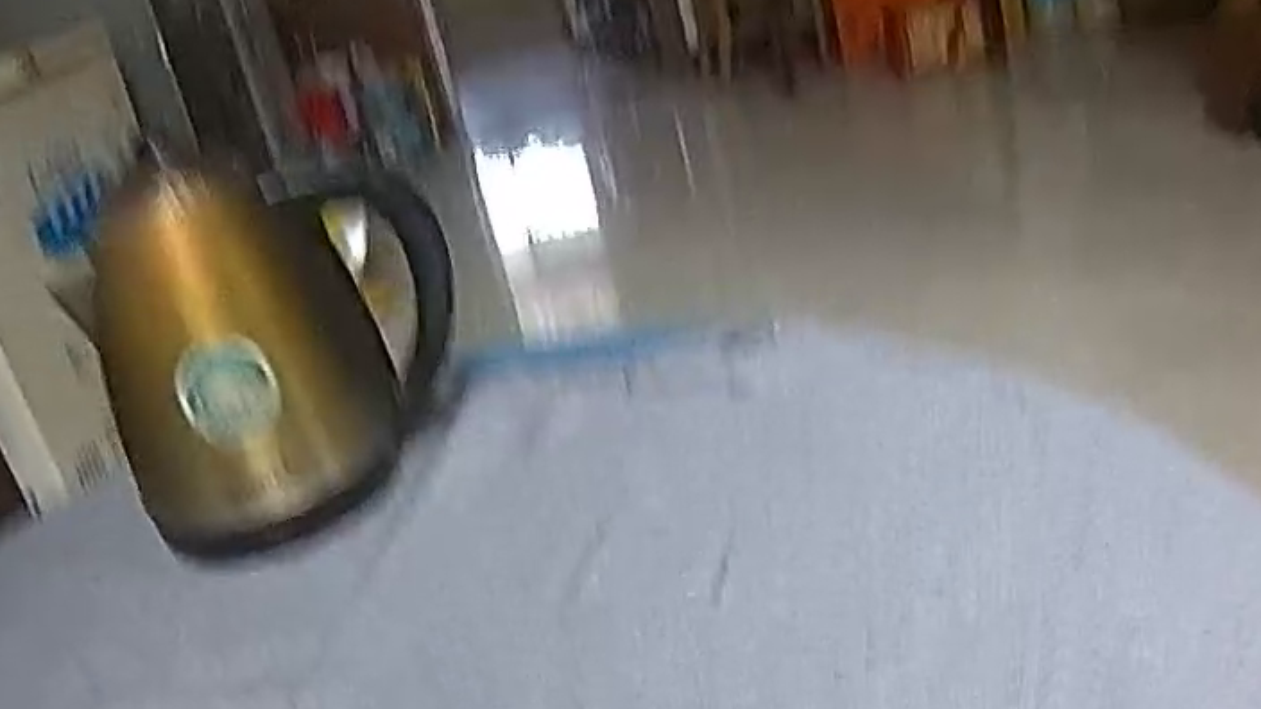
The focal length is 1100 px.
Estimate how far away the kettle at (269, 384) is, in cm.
60.9
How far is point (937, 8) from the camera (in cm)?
343.2
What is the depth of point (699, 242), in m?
2.512
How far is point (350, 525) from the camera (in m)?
0.619
